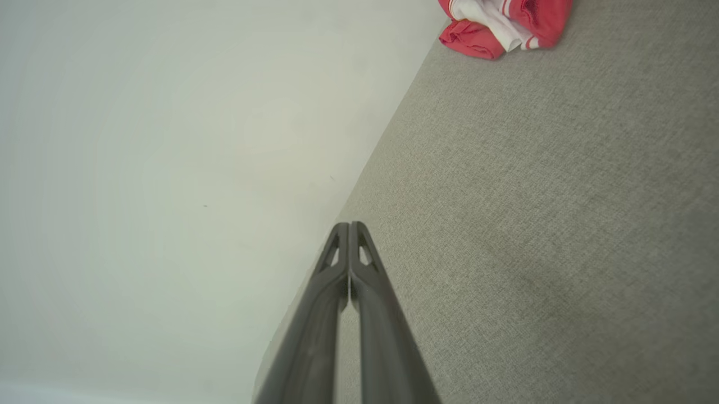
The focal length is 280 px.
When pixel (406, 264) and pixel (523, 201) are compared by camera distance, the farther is pixel (406, 264).
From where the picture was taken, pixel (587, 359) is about 122 millimeters away.
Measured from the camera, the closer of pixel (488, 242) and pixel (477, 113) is pixel (488, 242).
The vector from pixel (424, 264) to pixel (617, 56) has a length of 183 millimeters.
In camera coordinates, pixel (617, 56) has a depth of 153 millimeters.
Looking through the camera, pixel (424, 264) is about 235 millimeters away.
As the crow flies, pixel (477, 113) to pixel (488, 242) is 129 millimeters.
